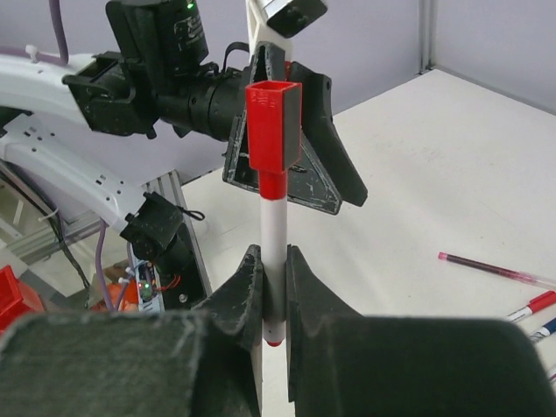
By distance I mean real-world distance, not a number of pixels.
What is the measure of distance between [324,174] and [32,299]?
0.631 metres

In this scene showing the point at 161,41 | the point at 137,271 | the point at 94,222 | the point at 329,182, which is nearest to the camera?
the point at 329,182

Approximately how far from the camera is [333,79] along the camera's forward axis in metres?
0.860

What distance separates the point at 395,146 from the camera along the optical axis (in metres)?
0.686

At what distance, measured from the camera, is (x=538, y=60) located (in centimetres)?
64.5

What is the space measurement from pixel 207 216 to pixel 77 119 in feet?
1.182

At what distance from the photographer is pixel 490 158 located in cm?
59.7

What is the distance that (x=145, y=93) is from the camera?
312 mm

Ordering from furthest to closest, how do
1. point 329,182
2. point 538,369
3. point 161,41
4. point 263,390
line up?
point 263,390, point 161,41, point 329,182, point 538,369

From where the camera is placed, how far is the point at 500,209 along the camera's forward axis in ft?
1.691

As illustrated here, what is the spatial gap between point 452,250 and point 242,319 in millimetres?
496

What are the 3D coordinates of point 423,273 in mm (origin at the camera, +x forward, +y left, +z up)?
(476, -205, -92)

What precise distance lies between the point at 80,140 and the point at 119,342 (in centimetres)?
82.5

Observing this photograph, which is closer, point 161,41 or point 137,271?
point 161,41

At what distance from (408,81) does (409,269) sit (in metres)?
0.657

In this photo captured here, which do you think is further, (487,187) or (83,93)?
(487,187)

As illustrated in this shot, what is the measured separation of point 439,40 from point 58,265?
1.063 metres

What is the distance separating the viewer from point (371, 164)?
0.667 m

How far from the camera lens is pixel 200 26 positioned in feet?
0.903

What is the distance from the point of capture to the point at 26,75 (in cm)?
33.7

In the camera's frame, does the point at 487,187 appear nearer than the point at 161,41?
No

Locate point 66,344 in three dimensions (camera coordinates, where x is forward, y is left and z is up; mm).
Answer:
(32, 20, -13)

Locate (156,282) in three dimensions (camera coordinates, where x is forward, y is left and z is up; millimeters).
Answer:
(608, 218, -132)
